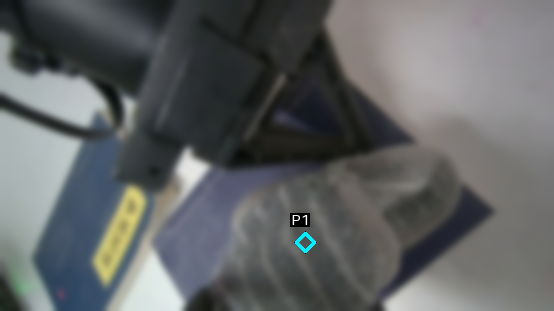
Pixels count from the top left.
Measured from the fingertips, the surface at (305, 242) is 3.1 cm away.
